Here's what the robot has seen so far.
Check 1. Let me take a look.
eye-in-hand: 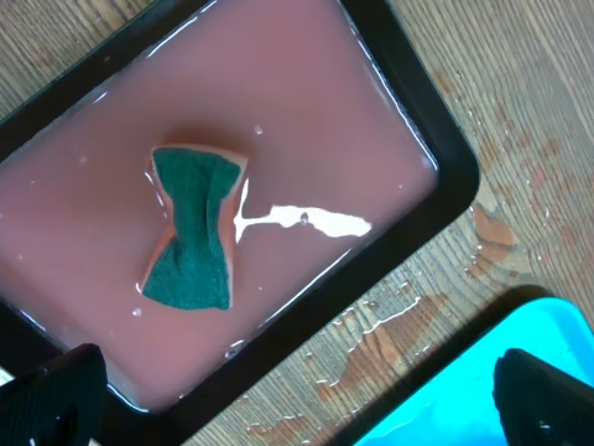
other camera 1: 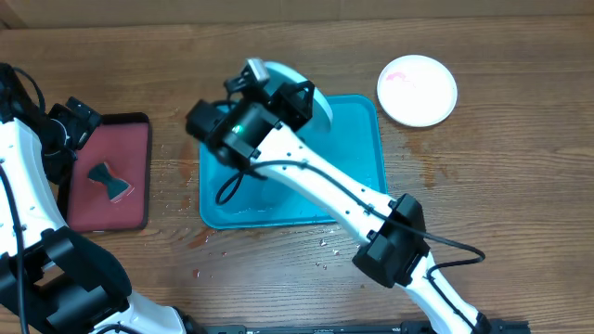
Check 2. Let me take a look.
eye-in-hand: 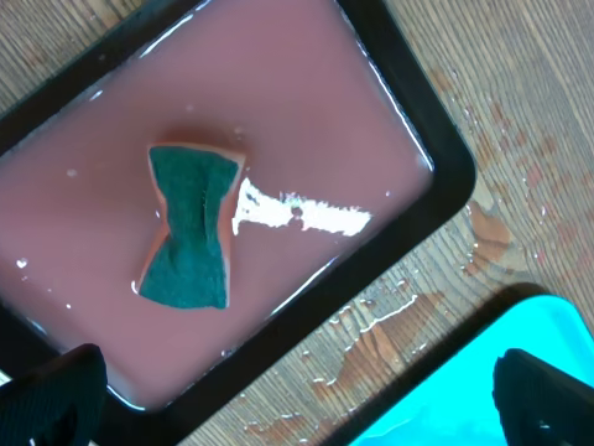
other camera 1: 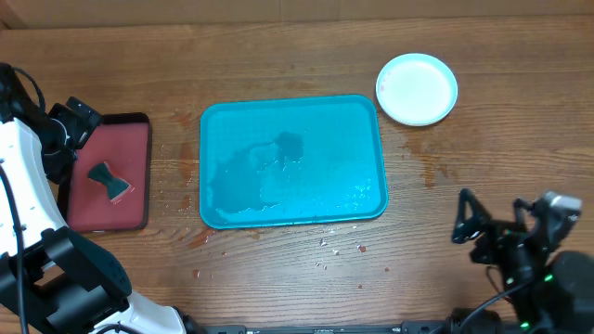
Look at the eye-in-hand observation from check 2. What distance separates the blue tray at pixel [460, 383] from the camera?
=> 32.0 cm
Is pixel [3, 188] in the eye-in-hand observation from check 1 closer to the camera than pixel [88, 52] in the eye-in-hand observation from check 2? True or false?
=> false
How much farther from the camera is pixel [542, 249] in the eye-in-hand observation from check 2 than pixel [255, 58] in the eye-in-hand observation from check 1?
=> 8.4 cm
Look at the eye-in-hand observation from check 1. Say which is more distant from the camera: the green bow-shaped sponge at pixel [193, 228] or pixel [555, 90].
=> pixel [555, 90]
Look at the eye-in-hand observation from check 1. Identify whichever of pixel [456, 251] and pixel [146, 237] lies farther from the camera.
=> pixel [456, 251]
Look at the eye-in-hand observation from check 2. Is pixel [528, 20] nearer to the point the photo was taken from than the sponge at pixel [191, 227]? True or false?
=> false
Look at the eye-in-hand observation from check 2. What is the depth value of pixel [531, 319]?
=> 32.1 cm
